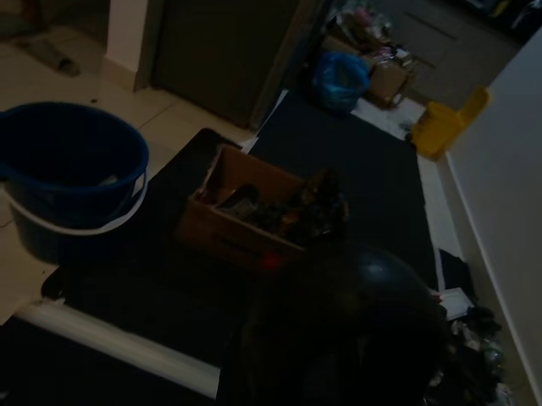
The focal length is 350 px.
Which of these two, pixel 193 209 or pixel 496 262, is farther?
pixel 496 262

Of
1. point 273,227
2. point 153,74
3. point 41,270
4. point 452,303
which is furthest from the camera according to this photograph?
point 153,74

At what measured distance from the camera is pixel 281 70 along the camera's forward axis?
1.387 metres

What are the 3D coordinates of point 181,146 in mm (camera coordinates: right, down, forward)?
(-351, -213, 1320)

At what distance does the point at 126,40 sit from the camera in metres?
1.339

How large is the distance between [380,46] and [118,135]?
1.929m

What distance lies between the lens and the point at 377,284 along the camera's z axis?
0.354ft

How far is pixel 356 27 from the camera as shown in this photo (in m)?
2.199

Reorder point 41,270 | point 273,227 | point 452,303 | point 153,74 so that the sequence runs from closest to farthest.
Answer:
point 41,270 < point 273,227 < point 452,303 < point 153,74

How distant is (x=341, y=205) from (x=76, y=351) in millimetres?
742

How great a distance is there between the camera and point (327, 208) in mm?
1002

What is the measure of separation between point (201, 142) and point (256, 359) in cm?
133.1

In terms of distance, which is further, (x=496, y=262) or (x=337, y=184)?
(x=496, y=262)

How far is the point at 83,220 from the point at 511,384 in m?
1.309

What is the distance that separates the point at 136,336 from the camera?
0.767 metres

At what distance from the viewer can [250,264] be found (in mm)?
994

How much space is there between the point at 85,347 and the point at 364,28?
225.7cm

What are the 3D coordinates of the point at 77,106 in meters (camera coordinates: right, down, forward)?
(-0.458, -0.223, 0.805)

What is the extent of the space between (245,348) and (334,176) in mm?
958

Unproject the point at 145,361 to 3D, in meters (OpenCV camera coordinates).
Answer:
(-0.274, 0.342, 0.736)

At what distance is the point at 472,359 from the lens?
1121 millimetres

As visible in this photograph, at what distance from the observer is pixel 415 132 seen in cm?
230.8

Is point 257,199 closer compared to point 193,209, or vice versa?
point 193,209
